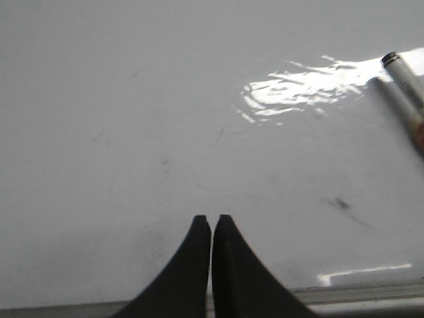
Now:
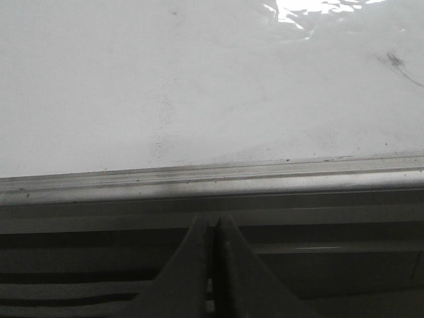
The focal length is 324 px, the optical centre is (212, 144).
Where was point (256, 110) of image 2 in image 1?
hidden
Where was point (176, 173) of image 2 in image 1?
hidden
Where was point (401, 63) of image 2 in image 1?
[347, 206]
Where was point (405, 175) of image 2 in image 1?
[362, 306]
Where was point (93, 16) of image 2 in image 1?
[99, 162]
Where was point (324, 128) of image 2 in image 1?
[293, 262]
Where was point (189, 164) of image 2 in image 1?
hidden
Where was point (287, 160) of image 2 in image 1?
hidden
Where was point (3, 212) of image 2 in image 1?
out of view
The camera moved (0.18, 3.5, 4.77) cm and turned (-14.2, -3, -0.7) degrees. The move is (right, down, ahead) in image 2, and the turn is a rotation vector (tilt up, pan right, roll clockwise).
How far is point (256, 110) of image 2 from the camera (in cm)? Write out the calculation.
Same point in image 1: hidden, so can't triangulate
Depth by eye ≈ 20.7 cm
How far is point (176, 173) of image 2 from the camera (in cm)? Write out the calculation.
Same point in image 1: hidden, so can't triangulate
Depth by eye ≈ 20.9 cm
